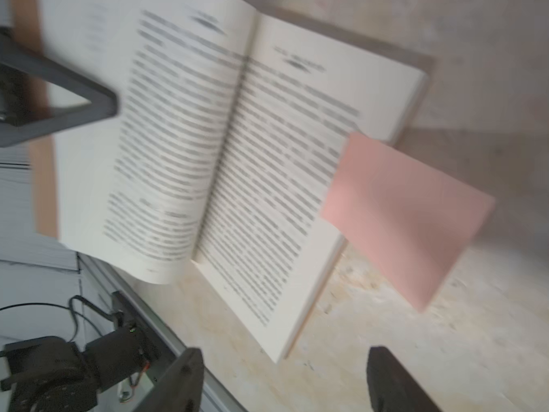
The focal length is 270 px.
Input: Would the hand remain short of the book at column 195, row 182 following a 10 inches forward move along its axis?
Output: Nope
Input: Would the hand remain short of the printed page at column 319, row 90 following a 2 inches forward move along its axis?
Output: Yep
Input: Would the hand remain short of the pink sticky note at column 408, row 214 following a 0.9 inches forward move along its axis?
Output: Yep
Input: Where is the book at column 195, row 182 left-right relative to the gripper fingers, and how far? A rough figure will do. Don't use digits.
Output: Three inches to the left
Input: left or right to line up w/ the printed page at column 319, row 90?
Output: Right
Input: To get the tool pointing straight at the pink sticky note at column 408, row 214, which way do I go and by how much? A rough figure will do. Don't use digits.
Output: Two inches to the right and one inch up
